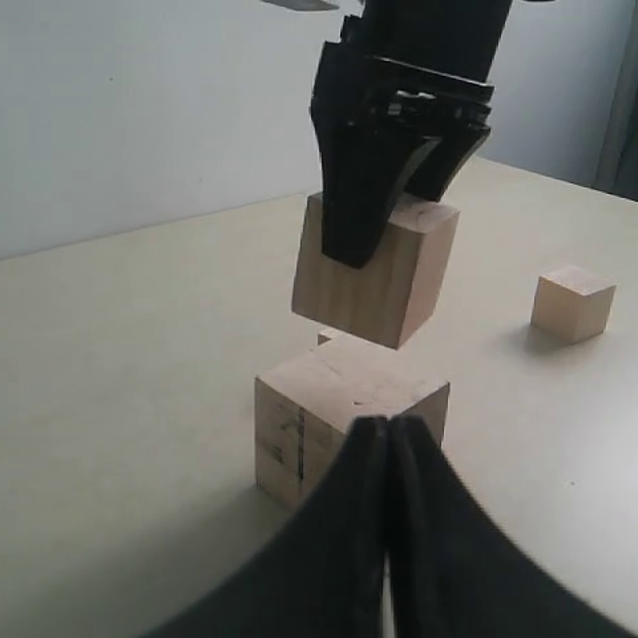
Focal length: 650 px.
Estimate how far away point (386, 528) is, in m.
0.098
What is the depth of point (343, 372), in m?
0.379
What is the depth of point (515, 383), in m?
0.520
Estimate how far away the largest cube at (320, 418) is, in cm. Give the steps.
True span ≈ 10.8 cm
Opposite edges: (254, 448), (420, 373)
Apparent span = √((420 − 254)² + (448 − 373)²) = 182 px
Distance from the camera = focal length × true span / apparent span = 650 × 10.8 / 182 = 38.6 cm
